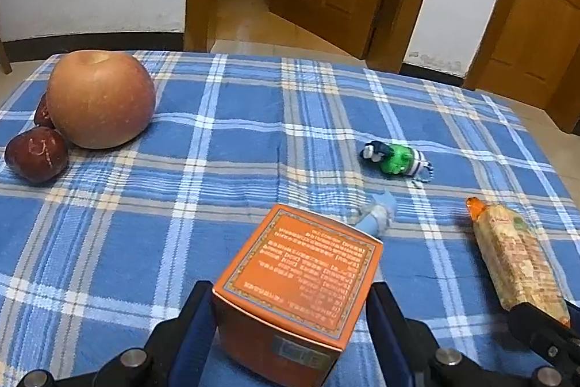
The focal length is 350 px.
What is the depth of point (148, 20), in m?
1.31
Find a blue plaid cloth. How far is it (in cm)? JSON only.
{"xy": [11, 279], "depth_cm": 14.2}
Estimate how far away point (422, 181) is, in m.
0.24
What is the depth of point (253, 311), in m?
0.10
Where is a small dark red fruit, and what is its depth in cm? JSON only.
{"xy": [36, 154], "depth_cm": 17.4}
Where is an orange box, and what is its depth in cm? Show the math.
Position in the image: (288, 299)
Opposite edges: (228, 266), (354, 323)
Size in the image = sqrt((354 - 228)^2 + (323 - 266)^2) = 138 px
Physical size ≈ 4.4 cm
Distance from the camera = focal length * physical size / size in the image = 350 * 4.4 / 138 = 11.2 cm
